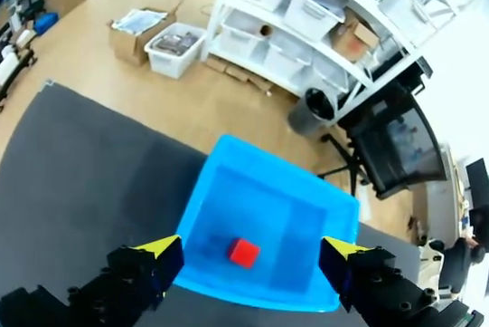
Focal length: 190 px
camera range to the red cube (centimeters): 22
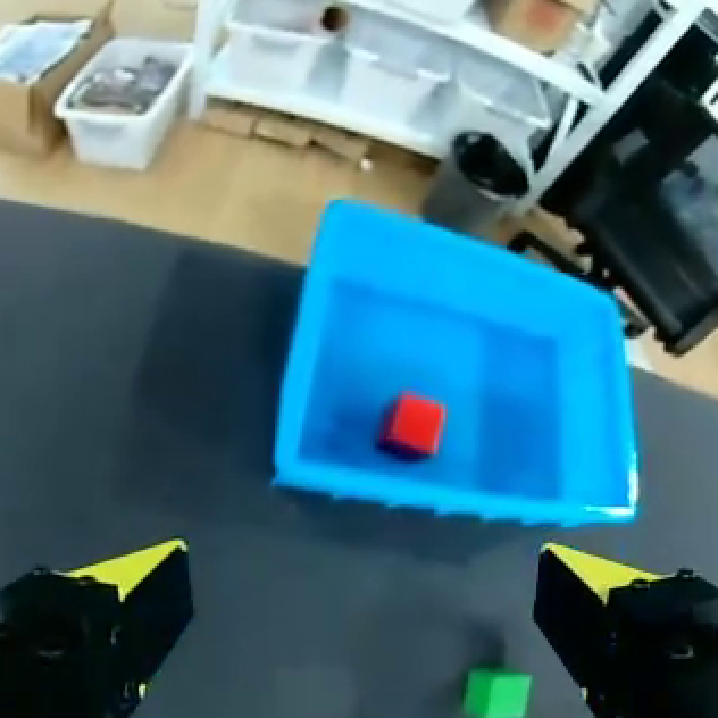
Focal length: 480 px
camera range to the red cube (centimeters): 28
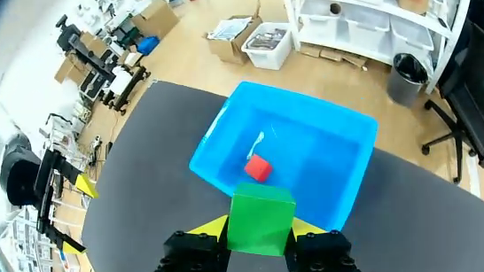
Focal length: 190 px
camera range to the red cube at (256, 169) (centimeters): 27
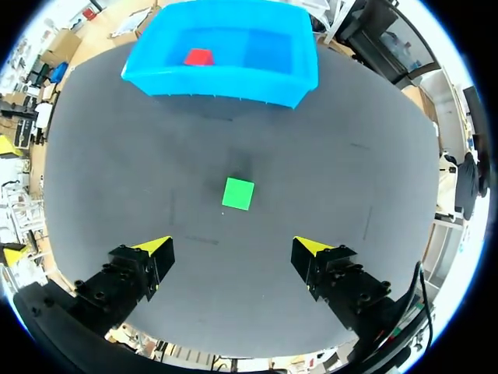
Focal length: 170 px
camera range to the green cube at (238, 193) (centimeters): 17
